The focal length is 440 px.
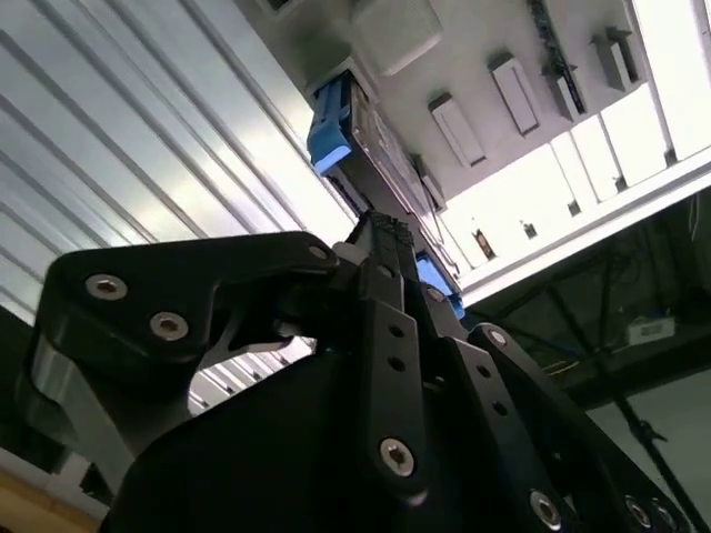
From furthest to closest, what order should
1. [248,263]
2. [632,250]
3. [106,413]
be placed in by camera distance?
[632,250]
[248,263]
[106,413]

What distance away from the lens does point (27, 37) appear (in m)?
0.300

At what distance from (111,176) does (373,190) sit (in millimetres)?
264

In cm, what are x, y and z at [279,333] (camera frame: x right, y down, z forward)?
(-1.8, 1.7, 10.9)

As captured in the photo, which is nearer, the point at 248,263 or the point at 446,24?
the point at 248,263

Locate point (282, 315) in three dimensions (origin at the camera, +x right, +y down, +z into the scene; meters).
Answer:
(-0.017, 0.013, 0.108)

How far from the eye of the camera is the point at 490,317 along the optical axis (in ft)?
4.680

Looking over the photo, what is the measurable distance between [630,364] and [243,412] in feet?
6.311

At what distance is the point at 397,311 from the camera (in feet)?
0.326

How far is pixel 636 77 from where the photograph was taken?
0.289 m

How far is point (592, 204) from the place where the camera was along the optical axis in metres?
0.373

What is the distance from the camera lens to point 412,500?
59 mm

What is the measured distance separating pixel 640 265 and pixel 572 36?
135.2 centimetres

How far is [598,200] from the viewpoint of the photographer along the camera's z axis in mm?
373

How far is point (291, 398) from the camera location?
7.6 centimetres

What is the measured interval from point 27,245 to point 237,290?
1.327 feet

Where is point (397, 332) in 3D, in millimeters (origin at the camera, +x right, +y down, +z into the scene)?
(9, 14, 94)

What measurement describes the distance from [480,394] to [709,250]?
65.88 inches

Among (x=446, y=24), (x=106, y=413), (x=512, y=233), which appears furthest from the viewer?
(x=512, y=233)

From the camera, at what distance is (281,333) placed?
0.356 ft

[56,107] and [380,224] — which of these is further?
[56,107]

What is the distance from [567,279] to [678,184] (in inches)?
43.94

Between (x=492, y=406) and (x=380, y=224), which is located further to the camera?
(x=380, y=224)
